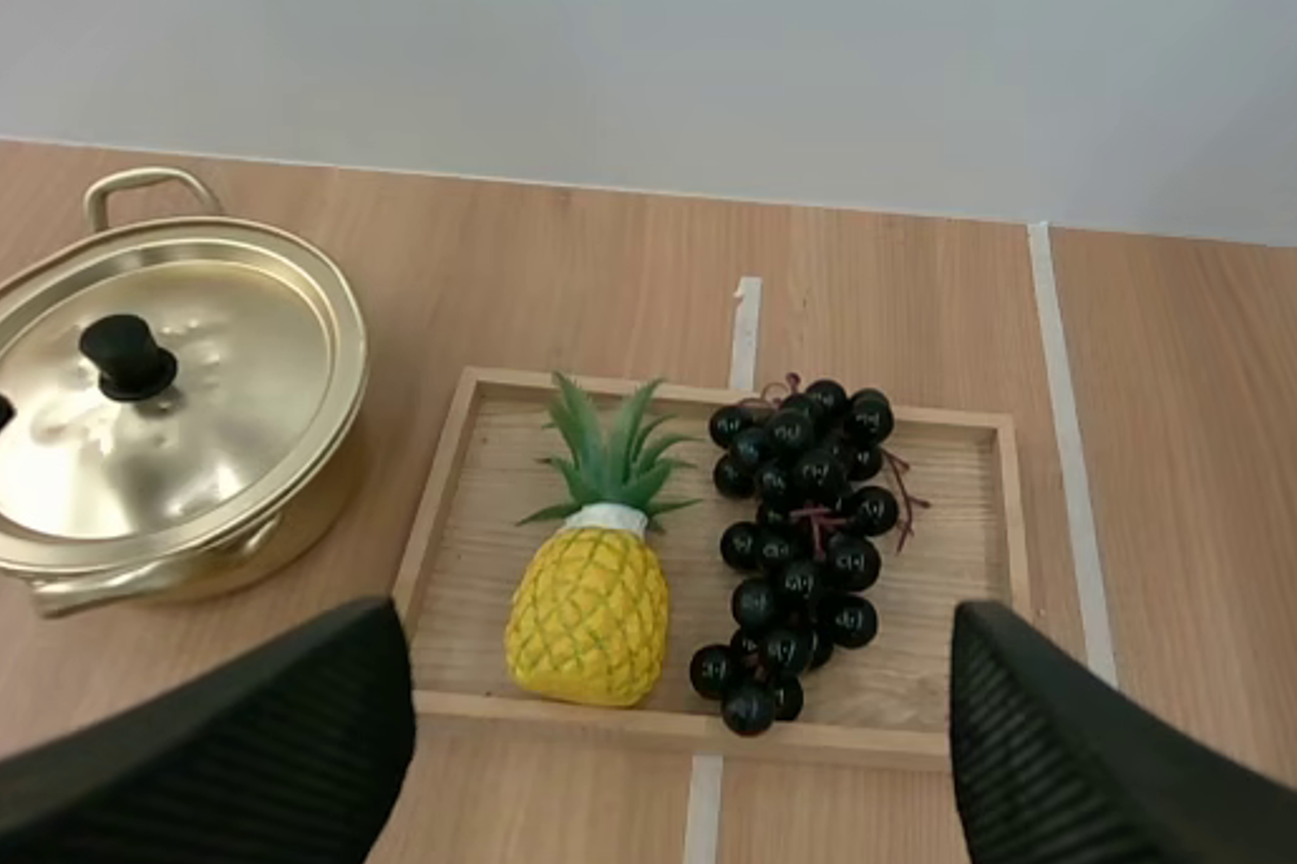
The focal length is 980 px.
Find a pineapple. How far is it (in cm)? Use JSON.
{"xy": [585, 638], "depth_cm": 34.6}
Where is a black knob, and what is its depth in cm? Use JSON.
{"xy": [137, 369], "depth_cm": 36.9}
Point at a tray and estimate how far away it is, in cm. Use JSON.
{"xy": [875, 706], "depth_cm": 39.4}
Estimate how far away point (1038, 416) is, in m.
0.49
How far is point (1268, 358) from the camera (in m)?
0.52
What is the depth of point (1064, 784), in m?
0.08
